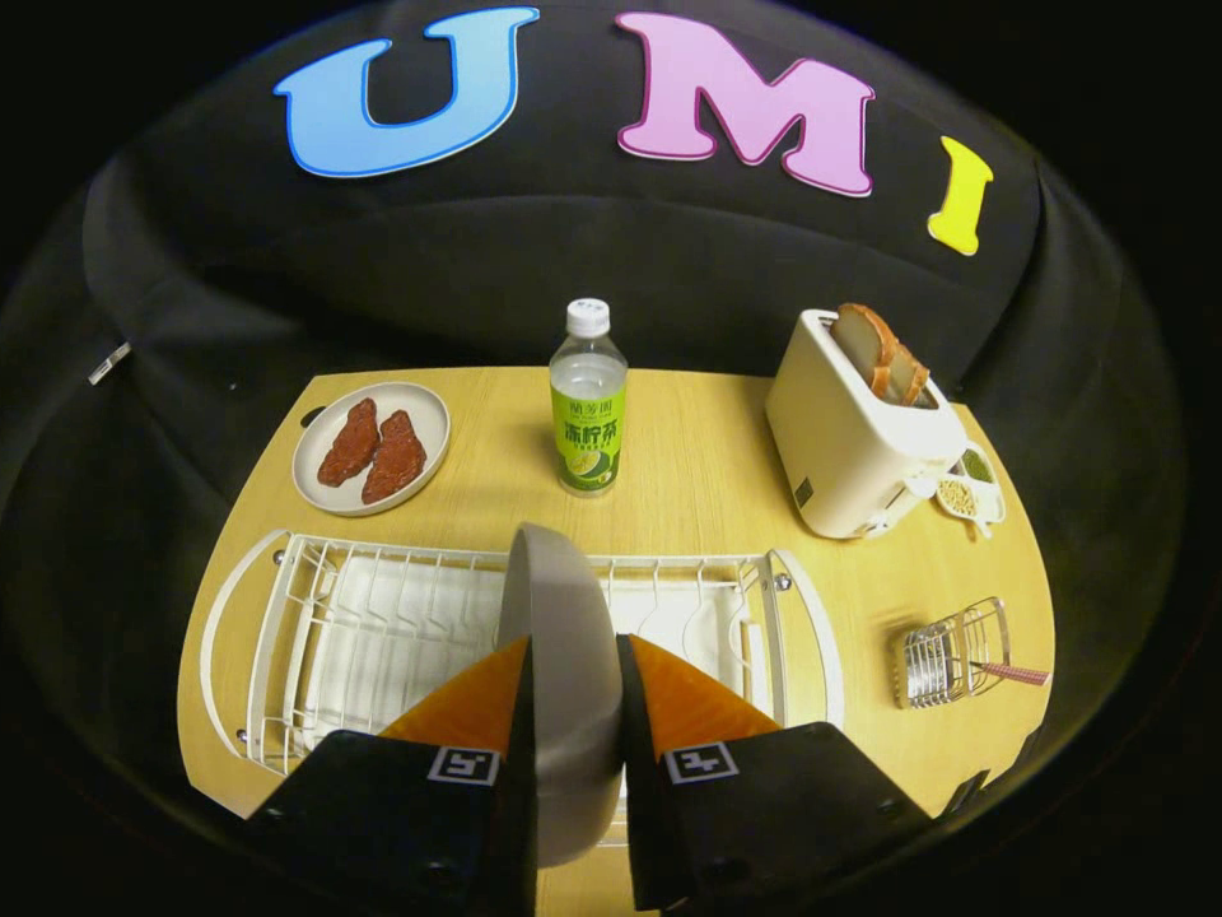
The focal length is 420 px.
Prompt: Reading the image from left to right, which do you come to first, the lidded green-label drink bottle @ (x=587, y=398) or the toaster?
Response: The lidded green-label drink bottle

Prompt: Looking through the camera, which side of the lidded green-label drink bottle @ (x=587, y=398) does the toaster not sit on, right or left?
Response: Left

